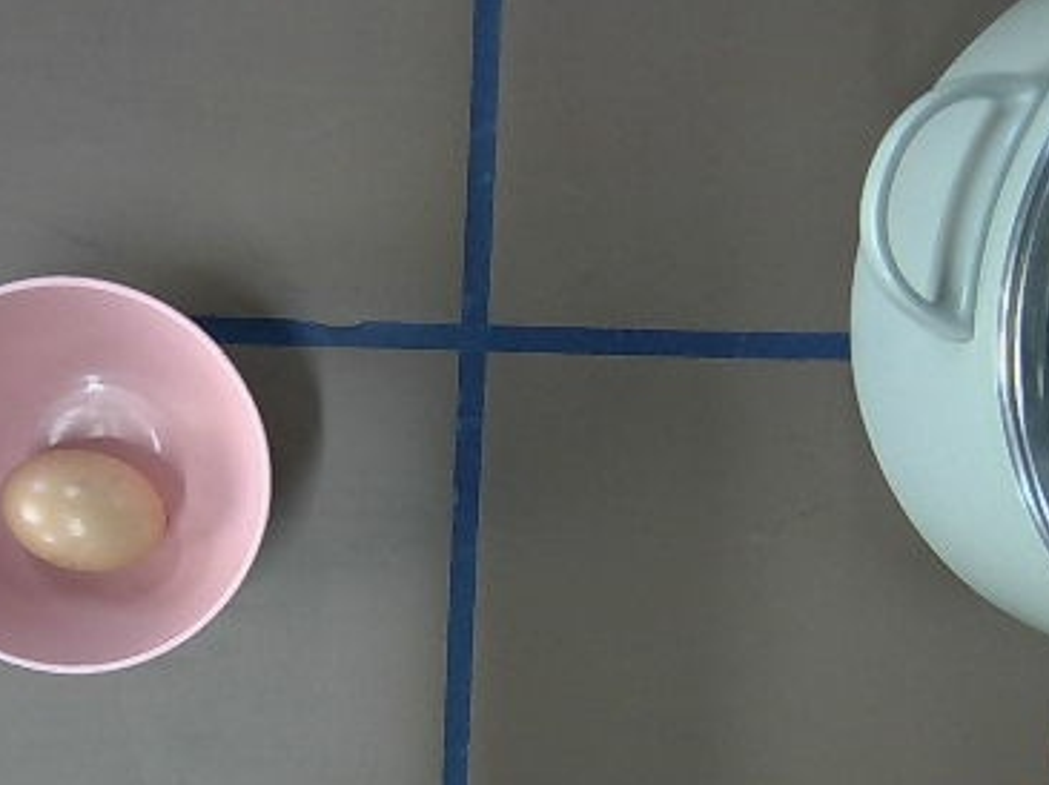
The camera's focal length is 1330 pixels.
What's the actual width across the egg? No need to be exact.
~6 centimeters
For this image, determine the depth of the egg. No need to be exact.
~46 centimeters
